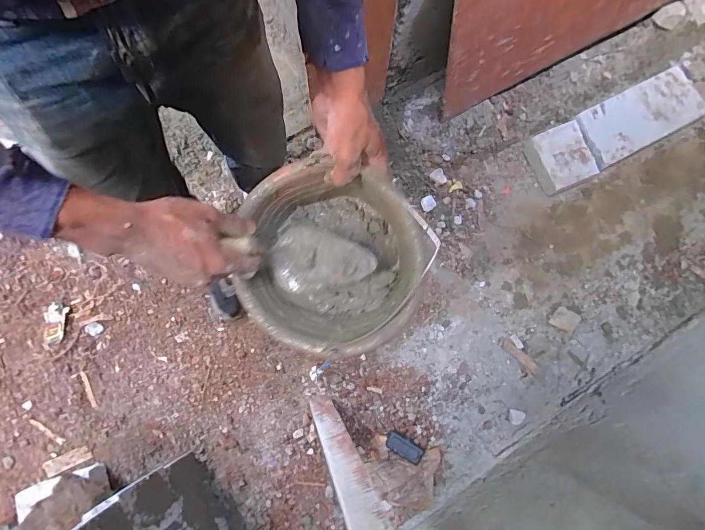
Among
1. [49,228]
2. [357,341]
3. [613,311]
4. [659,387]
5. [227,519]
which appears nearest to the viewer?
[49,228]

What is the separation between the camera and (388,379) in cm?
110.5

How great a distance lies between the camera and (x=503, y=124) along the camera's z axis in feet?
4.14

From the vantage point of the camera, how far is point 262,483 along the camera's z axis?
1009 mm

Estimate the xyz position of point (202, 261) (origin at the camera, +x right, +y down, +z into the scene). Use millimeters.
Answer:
(-149, -3, 385)

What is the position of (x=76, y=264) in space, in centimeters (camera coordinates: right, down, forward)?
(-81.0, 0.1, 114.2)

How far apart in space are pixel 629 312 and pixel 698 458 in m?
0.56

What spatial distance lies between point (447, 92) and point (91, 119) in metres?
0.94

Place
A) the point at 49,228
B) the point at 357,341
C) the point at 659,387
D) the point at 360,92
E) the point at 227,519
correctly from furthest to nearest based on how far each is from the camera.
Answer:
the point at 227,519 → the point at 659,387 → the point at 357,341 → the point at 360,92 → the point at 49,228

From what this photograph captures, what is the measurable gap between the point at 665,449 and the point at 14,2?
3.771ft

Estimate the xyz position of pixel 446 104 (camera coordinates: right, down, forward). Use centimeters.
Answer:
(29.3, -49.7, 119.7)

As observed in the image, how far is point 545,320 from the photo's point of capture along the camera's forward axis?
3.746 ft

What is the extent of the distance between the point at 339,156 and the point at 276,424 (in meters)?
0.86

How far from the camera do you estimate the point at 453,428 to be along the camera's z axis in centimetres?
105.9

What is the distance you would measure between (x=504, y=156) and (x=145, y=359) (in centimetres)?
126.6

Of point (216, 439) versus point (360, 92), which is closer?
point (360, 92)

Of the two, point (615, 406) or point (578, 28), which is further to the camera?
point (578, 28)

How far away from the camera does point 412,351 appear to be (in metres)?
1.14

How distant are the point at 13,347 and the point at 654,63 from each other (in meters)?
2.16

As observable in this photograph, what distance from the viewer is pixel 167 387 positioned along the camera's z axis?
1.07 m

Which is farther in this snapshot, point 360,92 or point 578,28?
point 578,28

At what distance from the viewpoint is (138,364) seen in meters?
1.09

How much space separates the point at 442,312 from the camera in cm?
115.8
